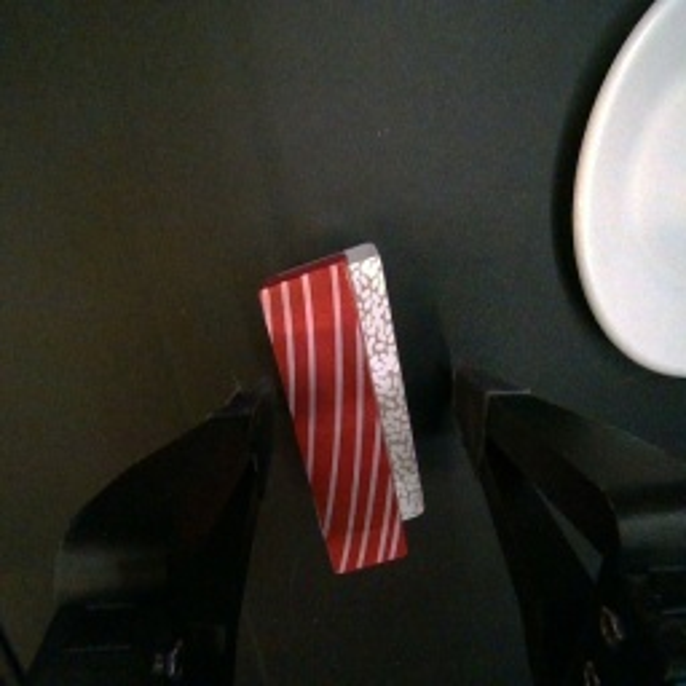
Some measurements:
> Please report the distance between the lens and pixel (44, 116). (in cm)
About 13.0 centimetres.
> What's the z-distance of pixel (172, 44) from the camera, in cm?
About 12.7 centimetres.
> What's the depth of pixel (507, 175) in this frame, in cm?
About 13.8 centimetres.
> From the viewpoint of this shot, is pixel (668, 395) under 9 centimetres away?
No.
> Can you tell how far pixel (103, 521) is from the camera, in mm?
About 73 millimetres.
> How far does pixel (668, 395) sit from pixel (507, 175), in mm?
About 89 millimetres.
